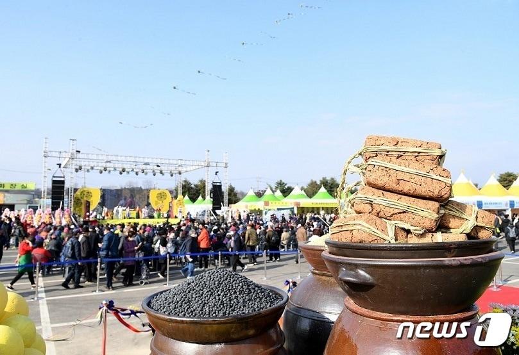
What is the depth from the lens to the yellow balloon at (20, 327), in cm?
288.5
